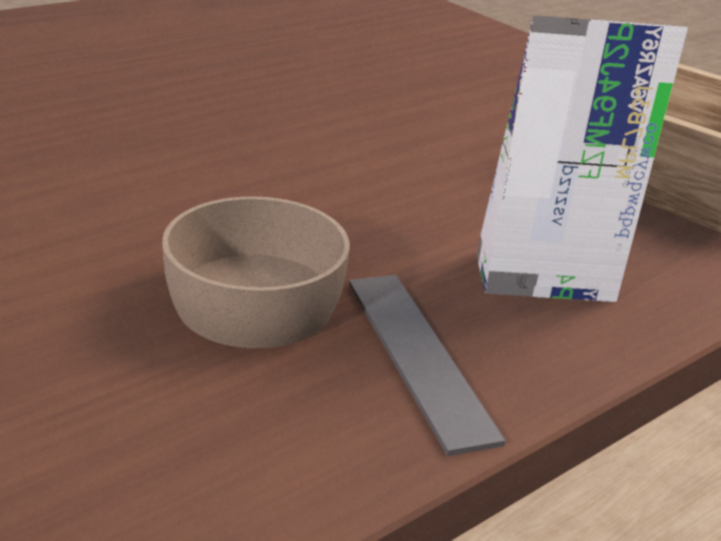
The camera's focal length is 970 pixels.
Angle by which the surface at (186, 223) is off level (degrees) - 89 deg
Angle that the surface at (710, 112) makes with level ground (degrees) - 90 deg
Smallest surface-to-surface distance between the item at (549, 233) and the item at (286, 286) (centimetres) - 7.4 cm
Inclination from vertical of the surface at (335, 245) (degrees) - 3 deg
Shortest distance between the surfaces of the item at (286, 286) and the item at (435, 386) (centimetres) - 1.0 cm
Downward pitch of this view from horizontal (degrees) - 31 deg
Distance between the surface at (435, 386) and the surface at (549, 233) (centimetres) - 10.7 cm
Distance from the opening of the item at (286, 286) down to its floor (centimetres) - 3.1 cm
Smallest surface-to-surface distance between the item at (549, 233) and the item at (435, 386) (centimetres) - 4.1 cm
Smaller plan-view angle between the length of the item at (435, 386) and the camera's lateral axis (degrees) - 72 deg
